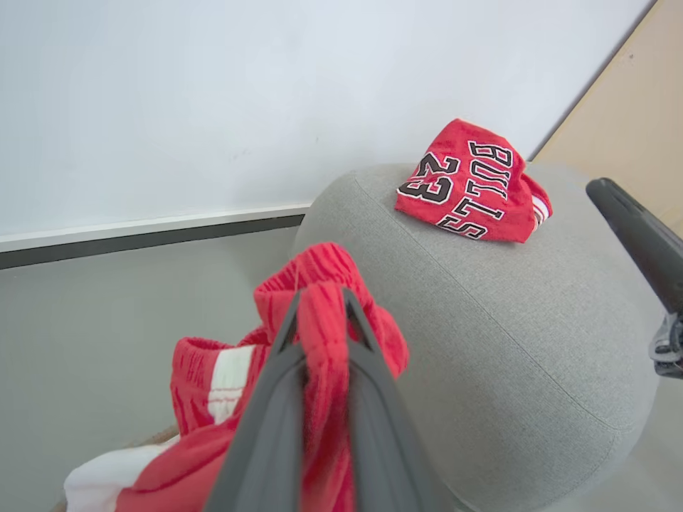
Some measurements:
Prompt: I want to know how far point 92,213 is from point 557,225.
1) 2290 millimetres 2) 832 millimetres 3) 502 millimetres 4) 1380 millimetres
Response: 2)

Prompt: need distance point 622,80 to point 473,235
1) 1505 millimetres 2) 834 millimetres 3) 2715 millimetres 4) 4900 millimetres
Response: 1)

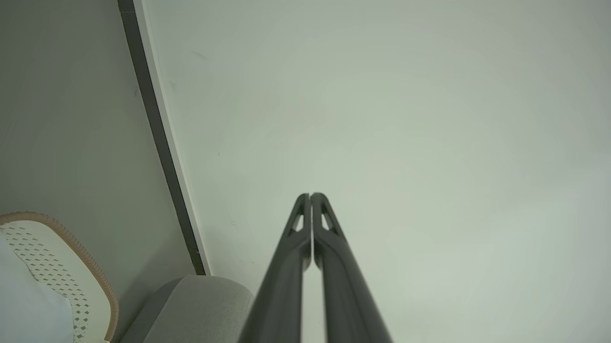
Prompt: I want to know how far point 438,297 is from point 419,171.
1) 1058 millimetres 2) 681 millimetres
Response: 2)

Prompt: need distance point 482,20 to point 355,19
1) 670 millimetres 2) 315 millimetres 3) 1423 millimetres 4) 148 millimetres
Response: 2)

